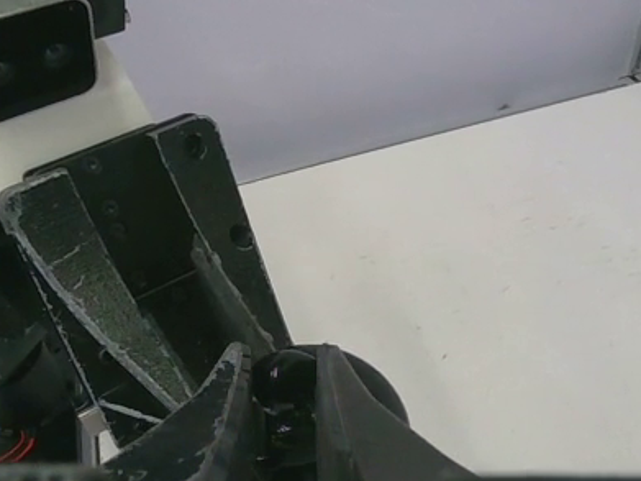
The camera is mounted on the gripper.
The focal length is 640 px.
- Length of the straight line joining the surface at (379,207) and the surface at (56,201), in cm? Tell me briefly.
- ~47.6 centimeters
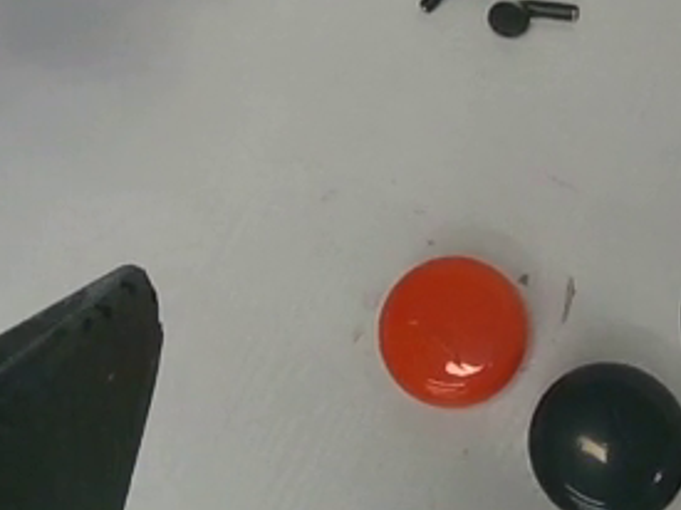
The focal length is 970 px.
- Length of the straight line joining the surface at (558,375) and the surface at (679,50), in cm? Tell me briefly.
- ~12.2 centimeters
